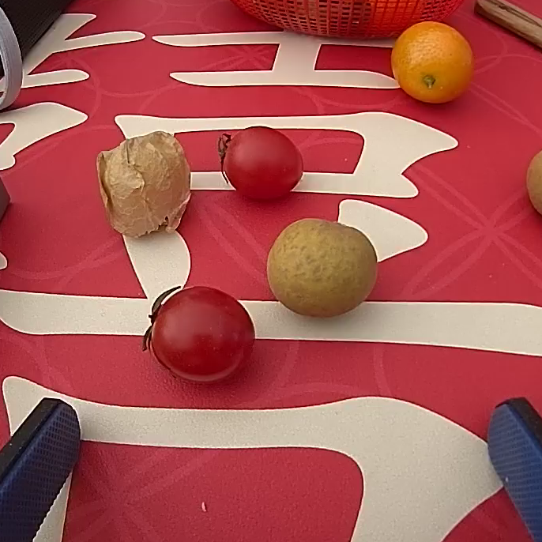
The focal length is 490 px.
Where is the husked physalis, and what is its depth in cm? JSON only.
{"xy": [142, 184], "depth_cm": 12.9}
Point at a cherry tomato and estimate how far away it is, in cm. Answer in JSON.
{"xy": [201, 334], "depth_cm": 10.5}
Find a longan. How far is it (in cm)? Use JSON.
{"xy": [322, 267], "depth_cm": 11.3}
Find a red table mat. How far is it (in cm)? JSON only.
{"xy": [216, 518], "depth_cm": 9.8}
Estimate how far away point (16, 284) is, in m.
0.135
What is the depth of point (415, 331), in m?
0.126
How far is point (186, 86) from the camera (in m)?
0.193
